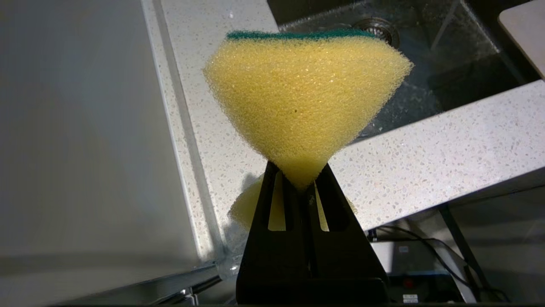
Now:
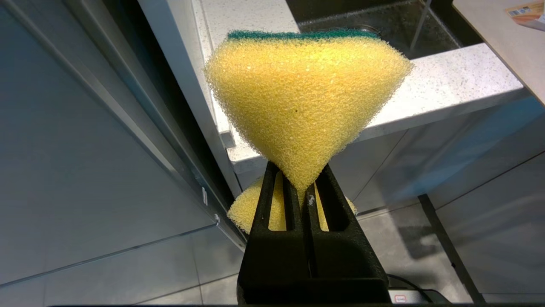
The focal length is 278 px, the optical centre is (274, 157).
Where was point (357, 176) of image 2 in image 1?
hidden
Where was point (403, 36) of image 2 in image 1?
[422, 30]
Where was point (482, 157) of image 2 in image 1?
hidden
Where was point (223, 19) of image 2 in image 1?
[196, 61]
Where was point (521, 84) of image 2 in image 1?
out of view
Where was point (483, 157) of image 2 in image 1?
hidden
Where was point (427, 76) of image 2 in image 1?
[467, 139]
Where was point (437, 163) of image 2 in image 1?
hidden
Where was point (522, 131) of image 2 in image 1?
out of view
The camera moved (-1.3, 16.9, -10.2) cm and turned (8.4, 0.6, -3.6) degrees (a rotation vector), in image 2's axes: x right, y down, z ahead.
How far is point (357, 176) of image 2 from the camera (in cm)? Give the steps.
Same point in image 1: hidden, so can't triangulate
Depth: about 65.3 cm
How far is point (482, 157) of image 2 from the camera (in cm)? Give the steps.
Same point in image 1: hidden, so can't triangulate
Depth: about 80.6 cm
